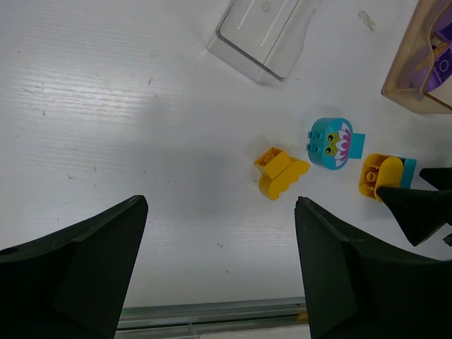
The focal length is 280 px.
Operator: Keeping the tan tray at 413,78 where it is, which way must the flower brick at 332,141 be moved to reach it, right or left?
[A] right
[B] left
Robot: [A]
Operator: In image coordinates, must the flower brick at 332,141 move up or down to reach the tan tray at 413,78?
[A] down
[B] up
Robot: [B]
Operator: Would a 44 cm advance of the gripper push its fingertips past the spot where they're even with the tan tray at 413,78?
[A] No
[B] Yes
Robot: [B]
